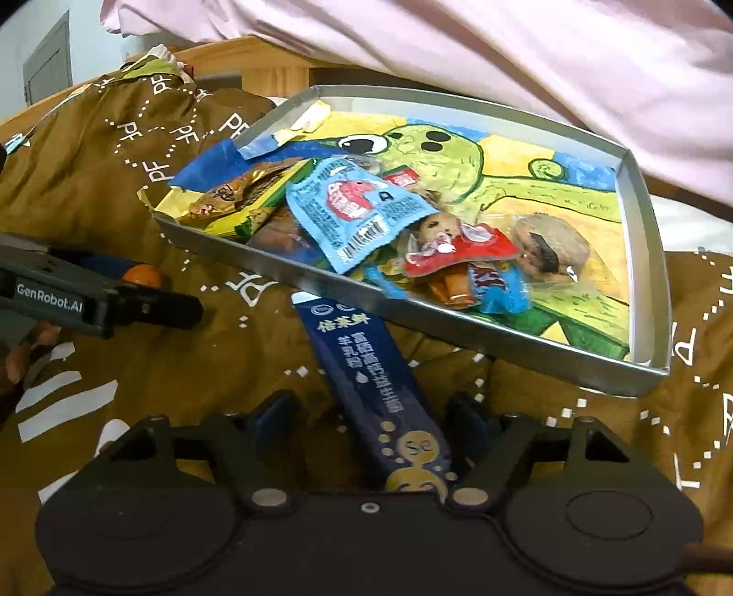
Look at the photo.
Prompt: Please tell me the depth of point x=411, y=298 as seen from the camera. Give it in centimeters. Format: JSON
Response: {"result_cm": 16}

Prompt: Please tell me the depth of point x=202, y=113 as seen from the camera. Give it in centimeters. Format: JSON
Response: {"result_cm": 31}

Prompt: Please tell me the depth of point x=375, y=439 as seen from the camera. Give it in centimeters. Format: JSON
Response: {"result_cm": 13}

